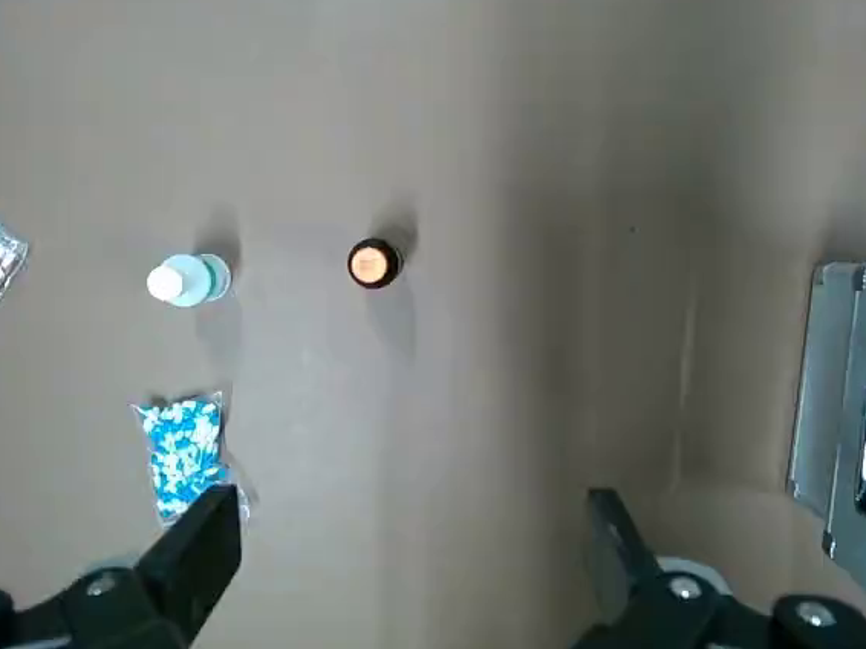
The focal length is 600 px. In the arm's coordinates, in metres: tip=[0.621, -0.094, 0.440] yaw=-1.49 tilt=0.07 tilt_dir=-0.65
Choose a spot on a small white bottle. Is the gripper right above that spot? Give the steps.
Small white bottle: at (188, 280)
Where the gripper would land: (425, 324)
Error right in the picture ≈ -0.201 m
Error up in the picture ≈ 0.047 m
Picture right, in the arm's axes = (cos(yaw), sin(yaw)) = (cos(-1.49), sin(-1.49)) = (0.081, -0.997)
Picture up, in the arm's axes = (-sin(yaw), cos(yaw)) = (0.997, 0.081)
Move = error right × picture right + error up × picture up = -0.201 × (0.081, -0.997) + 0.047 × (0.997, 0.081) = (0.031, 0.204) m
New position = tip + move = (0.621, -0.094) + (0.031, 0.204) = (0.652, 0.110) m
Length of the move = √(0.031² + 0.204²) = 0.206 m
Lined up (within 0.02 m)? 0.206 ≥ 0.02, so no
